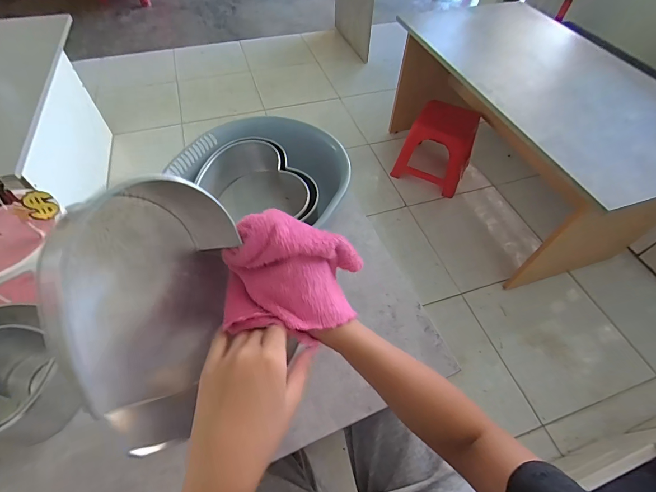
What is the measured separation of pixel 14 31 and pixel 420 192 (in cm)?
147.1

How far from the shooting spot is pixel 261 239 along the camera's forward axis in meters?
0.268

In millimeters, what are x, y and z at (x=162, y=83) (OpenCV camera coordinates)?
(-875, -861, 1733)

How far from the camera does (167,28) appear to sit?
2151mm

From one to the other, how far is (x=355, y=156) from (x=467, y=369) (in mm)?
1024

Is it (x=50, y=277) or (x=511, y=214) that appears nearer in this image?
(x=50, y=277)

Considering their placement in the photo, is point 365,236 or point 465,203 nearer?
point 365,236

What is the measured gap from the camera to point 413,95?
53.33 inches

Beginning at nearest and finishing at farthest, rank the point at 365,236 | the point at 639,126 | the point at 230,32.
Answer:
the point at 365,236 → the point at 639,126 → the point at 230,32

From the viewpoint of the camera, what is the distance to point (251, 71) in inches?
73.36

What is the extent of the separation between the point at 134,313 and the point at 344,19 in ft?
6.896

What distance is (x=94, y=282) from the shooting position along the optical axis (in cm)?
26.9

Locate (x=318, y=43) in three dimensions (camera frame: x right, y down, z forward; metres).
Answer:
(-0.058, -1.271, 2.057)

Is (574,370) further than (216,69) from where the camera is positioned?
No

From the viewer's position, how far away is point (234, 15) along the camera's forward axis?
7.427ft

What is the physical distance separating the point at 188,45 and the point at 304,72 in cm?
81.0

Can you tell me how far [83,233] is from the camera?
0.259m

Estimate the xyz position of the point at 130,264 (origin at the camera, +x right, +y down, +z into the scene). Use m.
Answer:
(-0.175, 0.016, 0.292)

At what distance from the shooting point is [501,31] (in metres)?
1.391

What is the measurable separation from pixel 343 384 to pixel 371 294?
150 millimetres

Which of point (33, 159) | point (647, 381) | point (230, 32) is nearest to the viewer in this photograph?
point (33, 159)

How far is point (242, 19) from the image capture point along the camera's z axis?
2.207 m

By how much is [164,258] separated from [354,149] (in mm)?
1352
